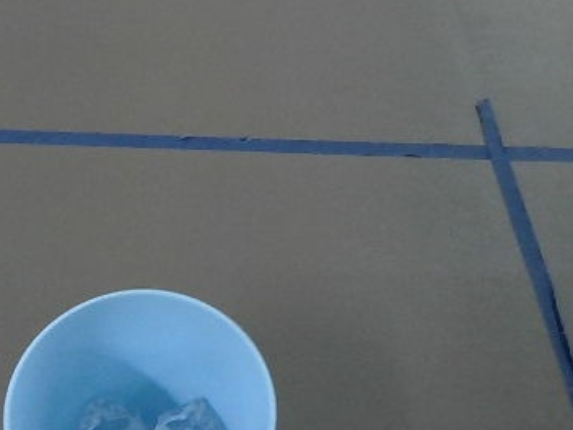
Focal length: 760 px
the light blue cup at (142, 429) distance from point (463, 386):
0.138 meters
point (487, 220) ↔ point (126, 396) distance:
0.205 meters
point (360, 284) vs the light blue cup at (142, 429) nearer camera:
the light blue cup at (142, 429)
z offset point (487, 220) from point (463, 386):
0.060 meters
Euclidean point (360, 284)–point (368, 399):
0.057 meters
